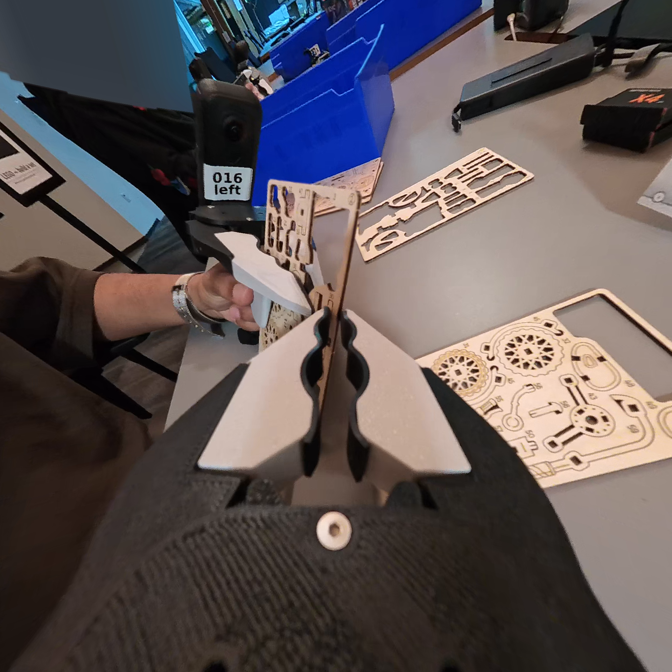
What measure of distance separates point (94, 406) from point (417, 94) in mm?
673

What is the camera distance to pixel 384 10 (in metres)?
0.54

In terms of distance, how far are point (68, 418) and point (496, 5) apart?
0.86m

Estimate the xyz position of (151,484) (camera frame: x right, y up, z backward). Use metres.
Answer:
(-0.040, -0.032, -0.060)

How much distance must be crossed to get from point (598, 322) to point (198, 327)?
0.36 m

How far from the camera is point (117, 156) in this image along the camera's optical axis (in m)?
0.83

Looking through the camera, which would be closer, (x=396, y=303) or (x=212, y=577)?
(x=212, y=577)

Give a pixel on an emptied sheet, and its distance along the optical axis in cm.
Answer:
[443, 211], 27.7 cm

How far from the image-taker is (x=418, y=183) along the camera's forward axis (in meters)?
0.32

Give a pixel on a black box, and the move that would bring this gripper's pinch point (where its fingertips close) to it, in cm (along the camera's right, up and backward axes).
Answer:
(629, 120), offset (22.3, 15.0, -6.2)

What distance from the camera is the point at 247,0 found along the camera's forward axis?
4471 mm

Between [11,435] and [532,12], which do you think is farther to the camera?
[532,12]

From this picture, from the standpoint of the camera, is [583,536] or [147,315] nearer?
[583,536]

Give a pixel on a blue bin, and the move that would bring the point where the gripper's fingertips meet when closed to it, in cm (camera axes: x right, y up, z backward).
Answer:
(327, 123), offset (-1.1, 26.5, -21.8)

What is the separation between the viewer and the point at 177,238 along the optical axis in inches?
126.46

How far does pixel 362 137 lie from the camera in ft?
1.25

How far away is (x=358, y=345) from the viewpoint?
10.4cm

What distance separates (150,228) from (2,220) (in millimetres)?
1453

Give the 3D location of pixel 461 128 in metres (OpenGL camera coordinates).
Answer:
(0.159, 0.262, -0.357)

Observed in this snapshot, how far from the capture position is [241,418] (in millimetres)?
76
